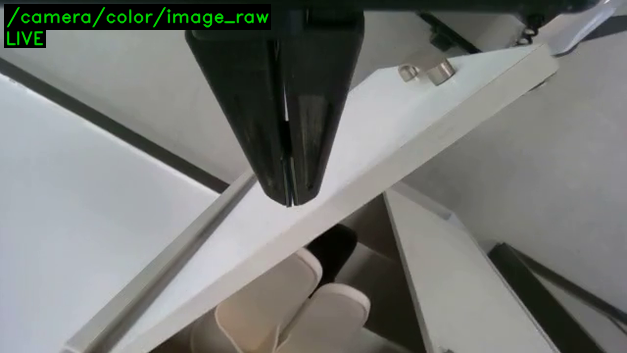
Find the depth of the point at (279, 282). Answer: About 42cm
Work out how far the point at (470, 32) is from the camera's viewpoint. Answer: About 83cm
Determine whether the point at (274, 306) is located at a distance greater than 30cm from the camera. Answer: Yes
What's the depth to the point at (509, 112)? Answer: About 94cm
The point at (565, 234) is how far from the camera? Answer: About 102cm
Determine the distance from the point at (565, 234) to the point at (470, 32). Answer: About 72cm
